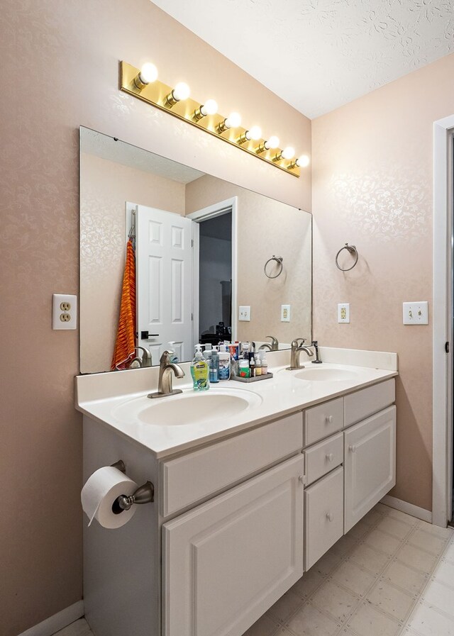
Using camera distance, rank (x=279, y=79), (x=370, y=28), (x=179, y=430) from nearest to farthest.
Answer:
(x=179, y=430) < (x=370, y=28) < (x=279, y=79)

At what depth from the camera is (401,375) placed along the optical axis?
1826mm

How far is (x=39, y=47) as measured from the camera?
3.64 feet

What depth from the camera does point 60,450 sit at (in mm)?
1180

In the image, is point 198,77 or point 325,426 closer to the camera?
point 325,426

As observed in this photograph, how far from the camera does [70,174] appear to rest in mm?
1178

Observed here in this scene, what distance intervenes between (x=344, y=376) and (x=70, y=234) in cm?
151

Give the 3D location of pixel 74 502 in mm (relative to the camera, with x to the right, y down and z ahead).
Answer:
(-537, 651, 1212)

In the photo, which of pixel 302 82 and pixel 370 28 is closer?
pixel 370 28

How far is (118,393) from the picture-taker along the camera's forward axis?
50.6 inches

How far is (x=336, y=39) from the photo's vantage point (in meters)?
1.57

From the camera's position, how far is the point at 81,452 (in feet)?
4.01

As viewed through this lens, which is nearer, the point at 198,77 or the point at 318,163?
the point at 198,77

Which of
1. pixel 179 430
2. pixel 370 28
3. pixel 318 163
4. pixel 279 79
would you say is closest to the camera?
pixel 179 430

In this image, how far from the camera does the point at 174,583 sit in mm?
833

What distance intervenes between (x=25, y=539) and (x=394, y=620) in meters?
1.28

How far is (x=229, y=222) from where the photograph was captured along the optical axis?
1.75 metres

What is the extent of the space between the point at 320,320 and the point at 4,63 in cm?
189

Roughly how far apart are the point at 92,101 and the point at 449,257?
1.70 meters

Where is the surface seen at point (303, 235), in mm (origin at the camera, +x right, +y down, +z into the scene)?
(485, -528, 2184)

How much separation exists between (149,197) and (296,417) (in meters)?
1.03

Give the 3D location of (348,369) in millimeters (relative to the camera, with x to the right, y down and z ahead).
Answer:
(676, 288, 1908)

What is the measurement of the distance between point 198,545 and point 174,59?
180cm
